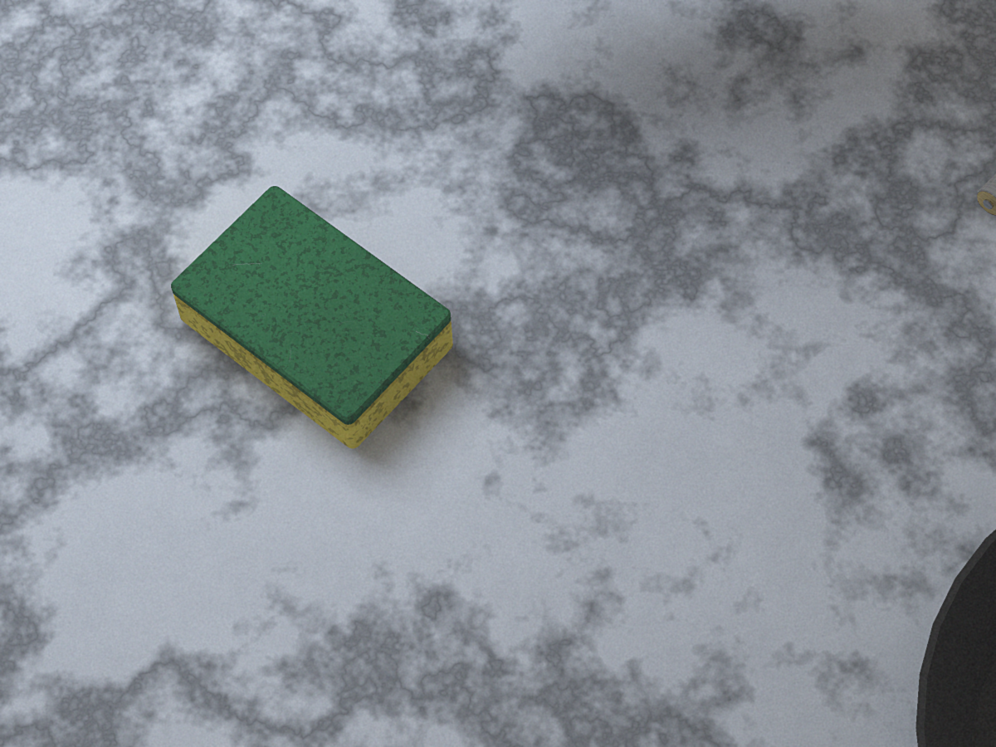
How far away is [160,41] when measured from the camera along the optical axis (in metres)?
0.993

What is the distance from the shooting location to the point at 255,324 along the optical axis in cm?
88.9

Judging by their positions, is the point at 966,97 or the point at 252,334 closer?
the point at 252,334

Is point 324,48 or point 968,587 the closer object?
point 968,587

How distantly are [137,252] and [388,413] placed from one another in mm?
139

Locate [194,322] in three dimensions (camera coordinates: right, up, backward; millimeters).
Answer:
(-129, 22, -911)

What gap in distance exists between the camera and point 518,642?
853mm

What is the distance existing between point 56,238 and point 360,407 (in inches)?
6.81

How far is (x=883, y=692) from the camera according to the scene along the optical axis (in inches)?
33.06

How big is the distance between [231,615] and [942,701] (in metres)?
0.280

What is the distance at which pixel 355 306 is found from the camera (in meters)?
0.892

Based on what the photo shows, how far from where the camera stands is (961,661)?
32.28 inches

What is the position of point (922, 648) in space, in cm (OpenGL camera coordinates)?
(16.7, -10.9, -84.8)

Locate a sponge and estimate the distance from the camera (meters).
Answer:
[314, 315], 0.890 meters

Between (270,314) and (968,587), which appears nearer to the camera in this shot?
(968,587)

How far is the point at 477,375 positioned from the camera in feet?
2.981

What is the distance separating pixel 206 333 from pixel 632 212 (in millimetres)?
193

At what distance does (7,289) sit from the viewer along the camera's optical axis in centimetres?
93.3
